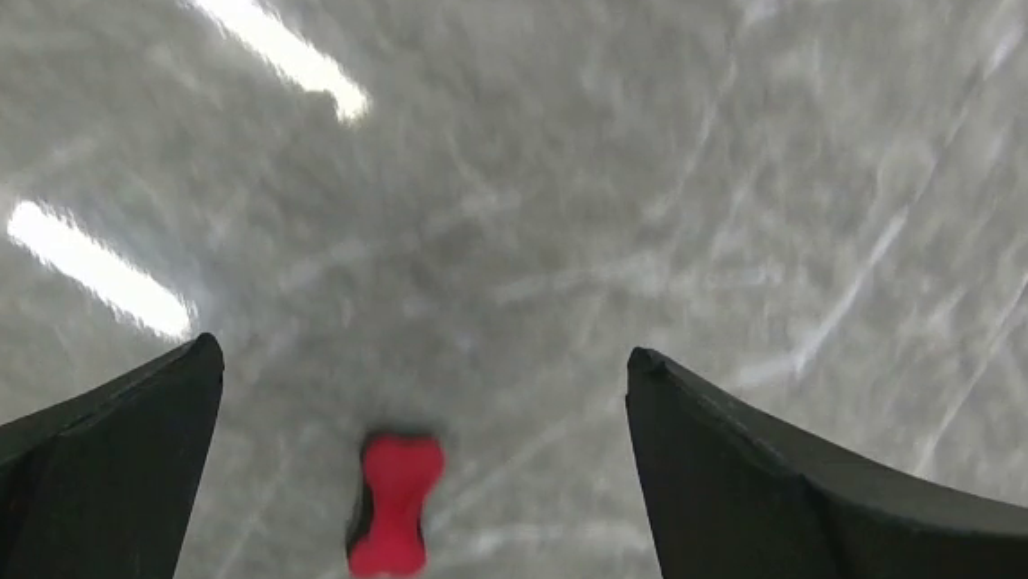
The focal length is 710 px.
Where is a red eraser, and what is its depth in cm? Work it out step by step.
Position in the image: (403, 464)
Edge pixels: (384, 575), (406, 436)
Size in the image = √((406 − 384)² + (575 − 436)²) = 141 px
Actual size ≈ 6.9 cm
Depth = focal length × actual size / size in the image = 710 × 6.9 / 141 = 34.7 cm
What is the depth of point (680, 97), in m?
0.332
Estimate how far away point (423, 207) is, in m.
0.319
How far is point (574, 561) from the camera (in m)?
0.376
